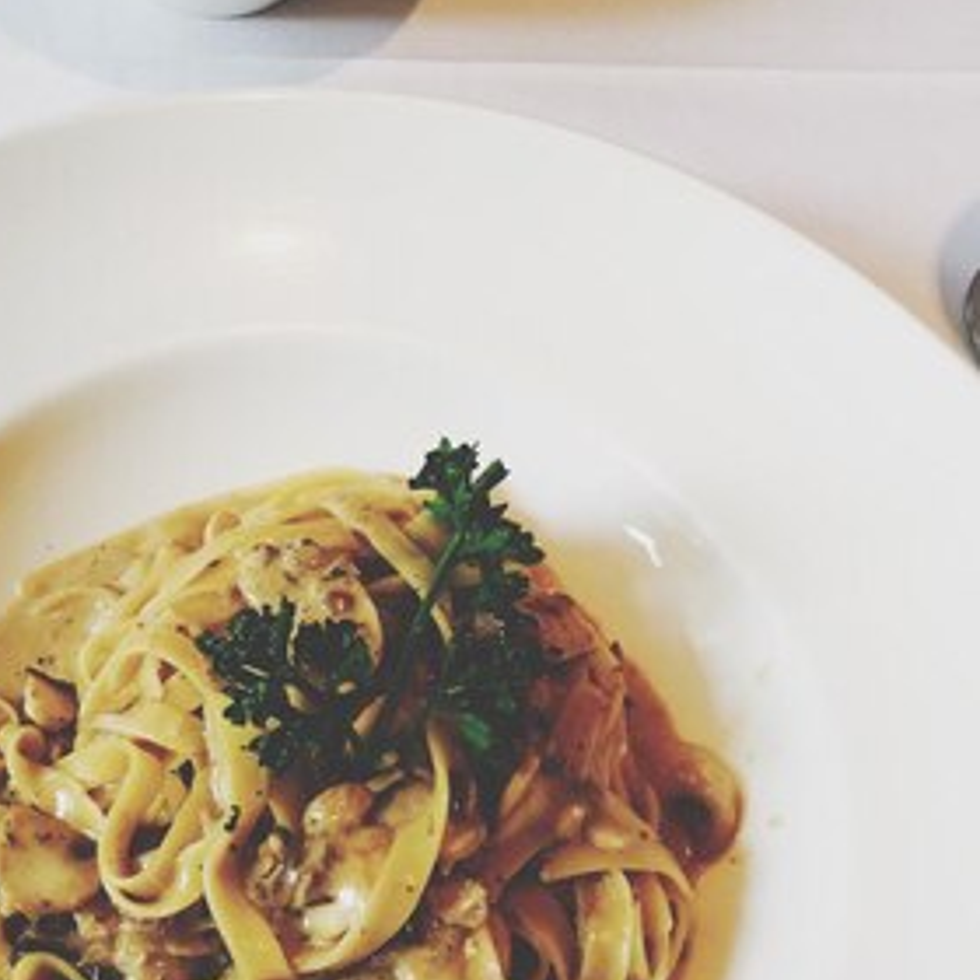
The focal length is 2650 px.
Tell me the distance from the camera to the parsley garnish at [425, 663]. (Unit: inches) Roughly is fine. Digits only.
19
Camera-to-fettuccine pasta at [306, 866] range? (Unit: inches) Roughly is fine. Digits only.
19
